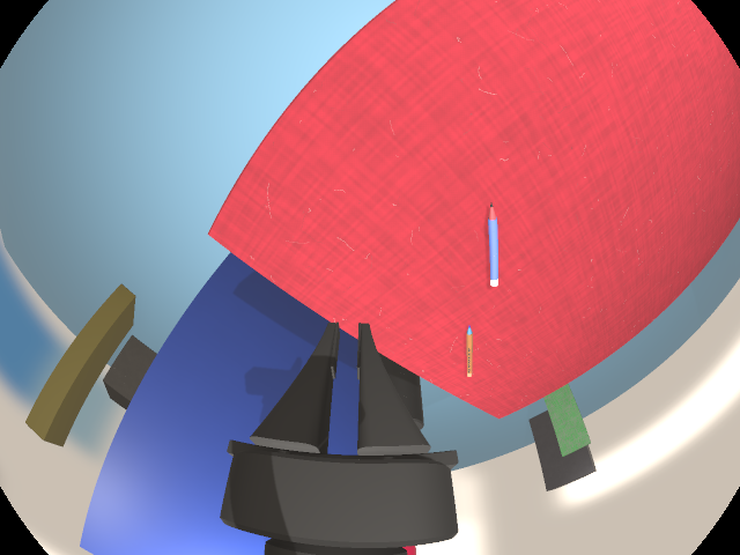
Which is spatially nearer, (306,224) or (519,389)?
(306,224)

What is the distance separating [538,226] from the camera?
0.681ft

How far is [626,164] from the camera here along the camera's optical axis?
0.156m

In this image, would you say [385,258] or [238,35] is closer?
[385,258]

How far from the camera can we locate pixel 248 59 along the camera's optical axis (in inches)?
27.00

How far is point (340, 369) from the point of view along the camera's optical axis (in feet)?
2.300

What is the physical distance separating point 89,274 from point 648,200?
2993mm

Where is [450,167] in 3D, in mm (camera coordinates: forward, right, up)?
(185, 62, 85)

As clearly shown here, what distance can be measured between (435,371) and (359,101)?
0.327 meters

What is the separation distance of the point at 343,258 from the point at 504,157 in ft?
0.536

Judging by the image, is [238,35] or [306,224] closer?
[306,224]

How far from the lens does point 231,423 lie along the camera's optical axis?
39.9 cm

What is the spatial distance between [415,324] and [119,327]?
7.427 ft

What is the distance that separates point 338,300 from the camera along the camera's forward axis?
26.8cm

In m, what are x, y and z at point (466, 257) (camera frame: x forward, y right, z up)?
(0.232, 0.089, 0.019)

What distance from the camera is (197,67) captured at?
2.206ft

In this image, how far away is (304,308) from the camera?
0.748 meters

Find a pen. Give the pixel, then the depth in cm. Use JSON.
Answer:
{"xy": [493, 246], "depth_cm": 21.5}
